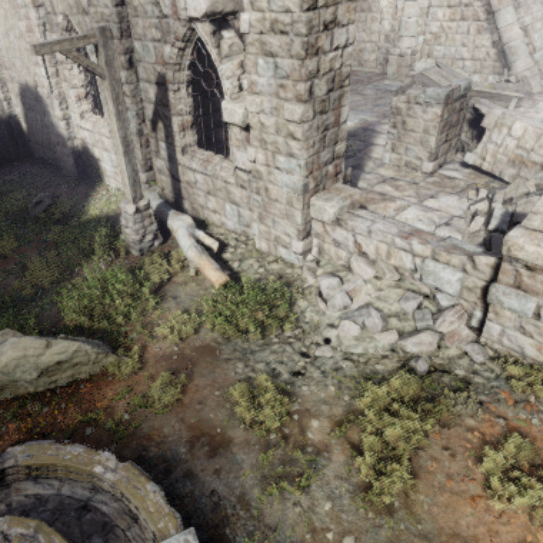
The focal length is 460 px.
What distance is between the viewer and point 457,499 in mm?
5445

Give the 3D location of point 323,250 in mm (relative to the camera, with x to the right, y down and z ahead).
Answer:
(978, -430, 9218)

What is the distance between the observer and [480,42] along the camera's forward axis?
18.8 m

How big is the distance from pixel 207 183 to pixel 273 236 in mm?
2437

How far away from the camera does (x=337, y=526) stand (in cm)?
518

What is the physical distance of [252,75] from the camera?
797 cm

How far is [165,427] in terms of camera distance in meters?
6.29

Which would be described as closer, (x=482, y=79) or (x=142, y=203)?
(x=142, y=203)

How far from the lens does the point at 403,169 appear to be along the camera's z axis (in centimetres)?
1259

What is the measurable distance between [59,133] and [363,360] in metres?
13.1

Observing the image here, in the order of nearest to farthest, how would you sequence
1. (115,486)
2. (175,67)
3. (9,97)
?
(115,486) < (175,67) < (9,97)

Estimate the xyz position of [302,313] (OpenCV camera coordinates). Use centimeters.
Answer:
(49, 71, 812)

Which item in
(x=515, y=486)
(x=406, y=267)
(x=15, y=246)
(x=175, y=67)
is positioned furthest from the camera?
(x=15, y=246)

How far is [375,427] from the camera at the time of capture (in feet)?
20.0

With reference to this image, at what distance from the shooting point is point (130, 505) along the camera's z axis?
508 centimetres

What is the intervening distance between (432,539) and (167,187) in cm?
971

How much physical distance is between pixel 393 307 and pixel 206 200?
18.0ft

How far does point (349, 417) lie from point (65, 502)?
362 cm

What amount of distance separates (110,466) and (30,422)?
2003 millimetres

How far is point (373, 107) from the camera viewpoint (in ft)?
56.9

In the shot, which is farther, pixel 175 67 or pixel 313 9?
pixel 175 67

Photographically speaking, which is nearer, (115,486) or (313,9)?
(115,486)

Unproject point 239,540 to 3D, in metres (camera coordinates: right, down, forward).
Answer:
(-0.38, 2.89, 5.05)
